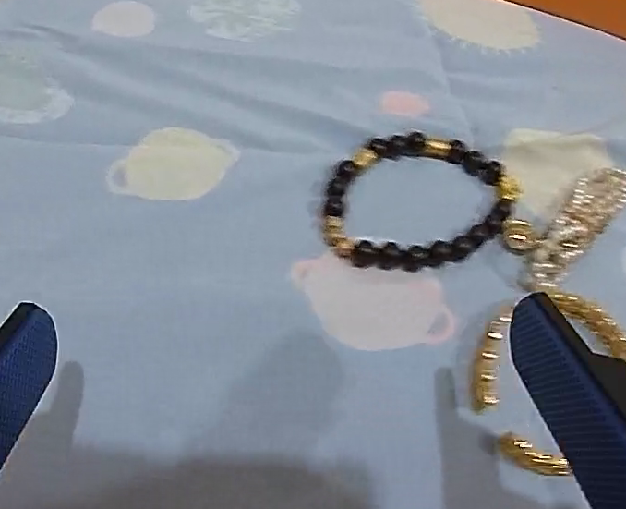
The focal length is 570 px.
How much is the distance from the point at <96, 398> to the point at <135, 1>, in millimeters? My estimate is 183 millimeters.
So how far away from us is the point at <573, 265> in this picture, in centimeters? I'd estimate 18.6 centimeters.
